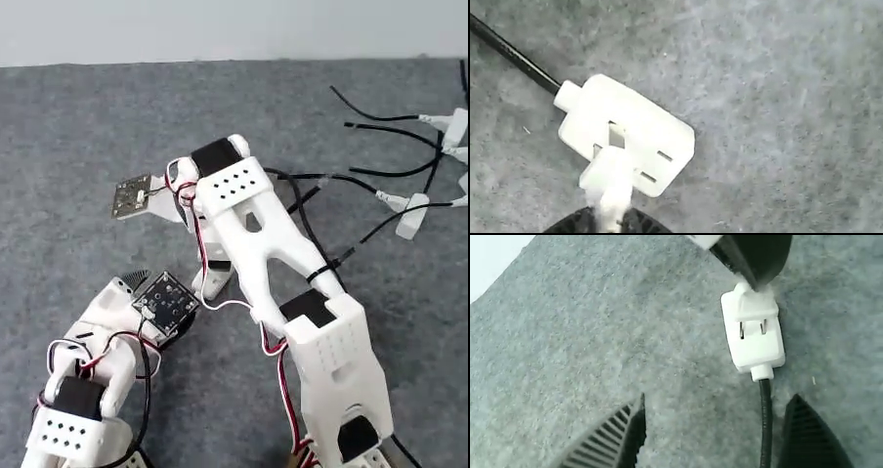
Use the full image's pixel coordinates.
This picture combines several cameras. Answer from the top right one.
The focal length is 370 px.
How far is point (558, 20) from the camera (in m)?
0.142
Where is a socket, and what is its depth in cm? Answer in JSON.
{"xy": [637, 128], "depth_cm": 14.3}
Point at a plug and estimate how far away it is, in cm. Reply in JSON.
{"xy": [609, 173], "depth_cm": 13.2}
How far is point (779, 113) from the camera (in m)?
0.154
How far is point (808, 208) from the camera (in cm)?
17.5
